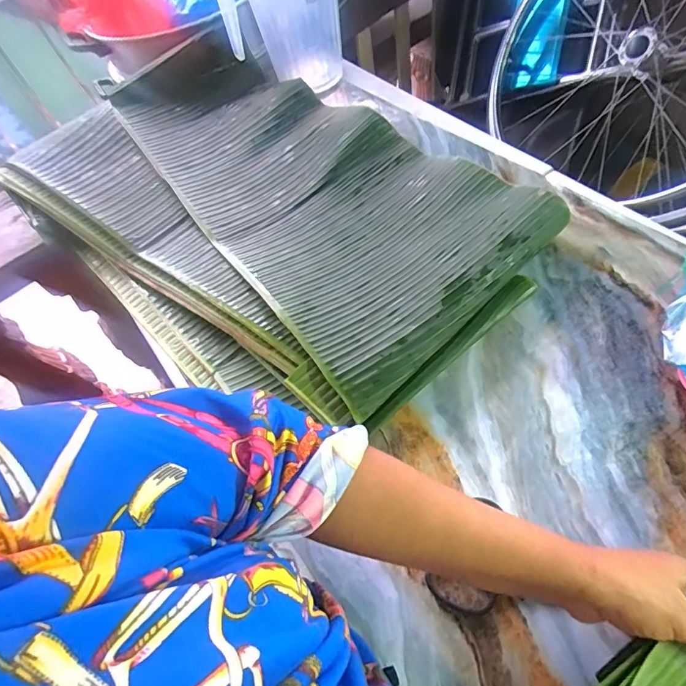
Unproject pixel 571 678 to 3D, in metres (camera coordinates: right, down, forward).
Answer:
(0.178, 0.260, 0.344)

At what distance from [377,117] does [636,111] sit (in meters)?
0.52

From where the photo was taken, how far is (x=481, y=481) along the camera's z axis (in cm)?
43.2

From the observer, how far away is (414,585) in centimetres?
38.9

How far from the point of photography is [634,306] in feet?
1.63

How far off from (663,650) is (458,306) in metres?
0.32

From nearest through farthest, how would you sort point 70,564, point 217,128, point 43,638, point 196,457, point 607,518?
point 43,638
point 70,564
point 196,457
point 607,518
point 217,128

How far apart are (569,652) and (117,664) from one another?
13.91 inches

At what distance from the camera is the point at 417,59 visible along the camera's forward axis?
128.1cm

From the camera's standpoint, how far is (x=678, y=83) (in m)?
0.72

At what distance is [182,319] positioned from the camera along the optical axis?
0.57m

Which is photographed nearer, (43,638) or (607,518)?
(43,638)

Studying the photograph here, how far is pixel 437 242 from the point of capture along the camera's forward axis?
1.789 feet

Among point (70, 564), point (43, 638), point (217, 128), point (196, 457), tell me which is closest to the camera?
point (43, 638)

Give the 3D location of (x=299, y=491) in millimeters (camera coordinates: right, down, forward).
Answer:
(-27, 94, 286)

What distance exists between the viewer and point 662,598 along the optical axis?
0.28 metres

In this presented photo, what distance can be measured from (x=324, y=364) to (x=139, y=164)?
1.532 ft

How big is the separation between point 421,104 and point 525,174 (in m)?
0.24

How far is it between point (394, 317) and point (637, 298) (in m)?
0.29

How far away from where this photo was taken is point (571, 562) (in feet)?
0.96

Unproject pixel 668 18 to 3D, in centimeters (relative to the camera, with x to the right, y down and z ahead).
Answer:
(48.7, -48.6, 62.5)

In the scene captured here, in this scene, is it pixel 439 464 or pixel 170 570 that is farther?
pixel 439 464

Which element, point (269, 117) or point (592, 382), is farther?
point (269, 117)
